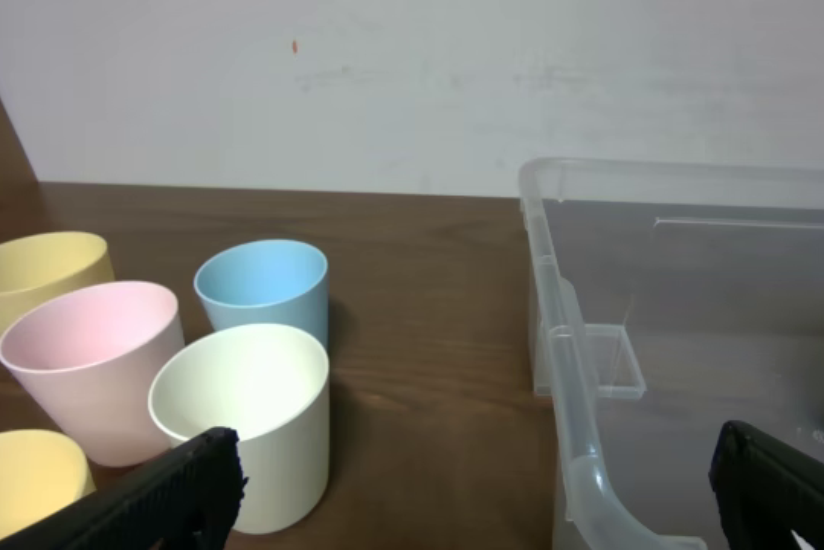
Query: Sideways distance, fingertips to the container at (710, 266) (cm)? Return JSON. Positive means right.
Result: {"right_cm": 17.6}
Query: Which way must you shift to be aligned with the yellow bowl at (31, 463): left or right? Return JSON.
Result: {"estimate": "left"}
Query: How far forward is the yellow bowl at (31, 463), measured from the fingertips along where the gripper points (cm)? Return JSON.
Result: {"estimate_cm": 7.5}
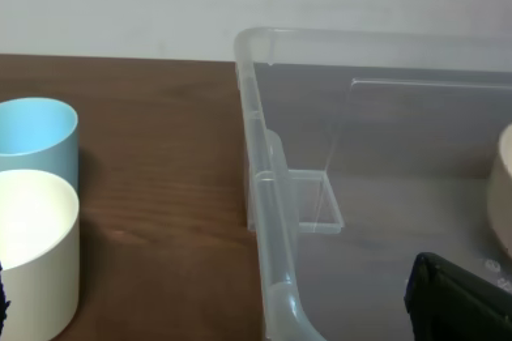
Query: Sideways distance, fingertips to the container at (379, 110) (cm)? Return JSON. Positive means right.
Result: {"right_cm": 15.1}
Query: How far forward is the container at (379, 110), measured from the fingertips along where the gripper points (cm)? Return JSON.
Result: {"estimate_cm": 25.1}
